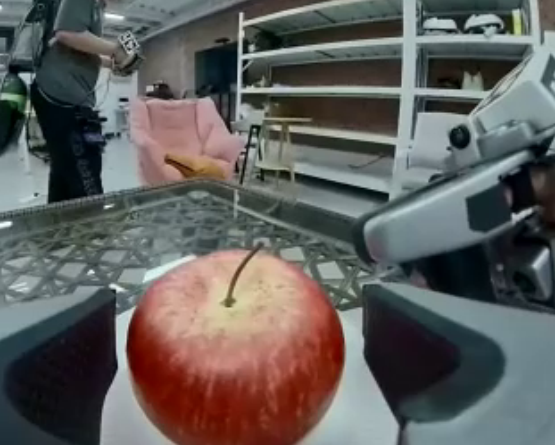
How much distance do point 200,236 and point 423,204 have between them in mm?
246

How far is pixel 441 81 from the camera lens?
202.8 centimetres

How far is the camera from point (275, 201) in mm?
399

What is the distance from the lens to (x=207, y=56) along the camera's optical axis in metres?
3.728

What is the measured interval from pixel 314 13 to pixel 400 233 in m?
3.218

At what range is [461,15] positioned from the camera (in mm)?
1914

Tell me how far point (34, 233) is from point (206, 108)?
1.916 meters

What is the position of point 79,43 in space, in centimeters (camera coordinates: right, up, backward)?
(-83.0, 71.3, -78.1)

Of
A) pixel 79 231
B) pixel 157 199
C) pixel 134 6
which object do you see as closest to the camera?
pixel 79 231

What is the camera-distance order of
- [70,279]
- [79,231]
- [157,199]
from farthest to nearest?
[157,199]
[79,231]
[70,279]

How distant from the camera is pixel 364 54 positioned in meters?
2.505

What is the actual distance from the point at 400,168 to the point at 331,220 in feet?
7.389

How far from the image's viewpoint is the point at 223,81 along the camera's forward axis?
146.09 inches

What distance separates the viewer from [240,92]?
316.1 cm

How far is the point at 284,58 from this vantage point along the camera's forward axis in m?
2.908

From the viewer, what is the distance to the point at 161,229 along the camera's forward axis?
1.014ft

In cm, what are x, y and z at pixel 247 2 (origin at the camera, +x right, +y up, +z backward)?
(-41.1, 340.5, -330.2)

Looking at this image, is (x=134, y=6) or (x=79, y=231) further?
(x=134, y=6)

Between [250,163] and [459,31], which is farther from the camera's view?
[250,163]

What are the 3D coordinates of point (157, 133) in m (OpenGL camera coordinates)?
(-0.841, 0.607, -1.699)

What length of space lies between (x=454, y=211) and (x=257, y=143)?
2879 mm

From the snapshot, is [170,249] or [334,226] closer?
[170,249]

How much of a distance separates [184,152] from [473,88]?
2.398 m
